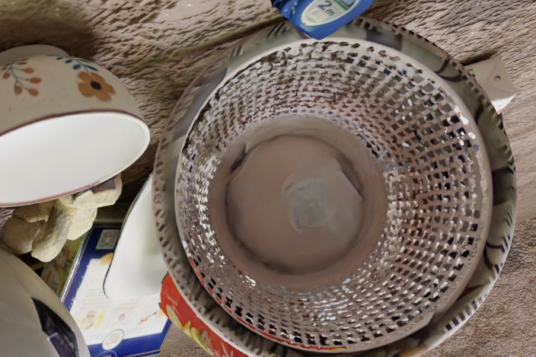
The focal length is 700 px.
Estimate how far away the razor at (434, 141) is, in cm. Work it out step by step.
Edges: (362, 140), (506, 136)
Real size across the view ≈ 16.1 cm
Apparent size = √((506 − 362)² + (140 − 136)²) = 144 px
Depth = focal length × real size / apparent size = 700 × 16.1 / 144 = 78.3 cm
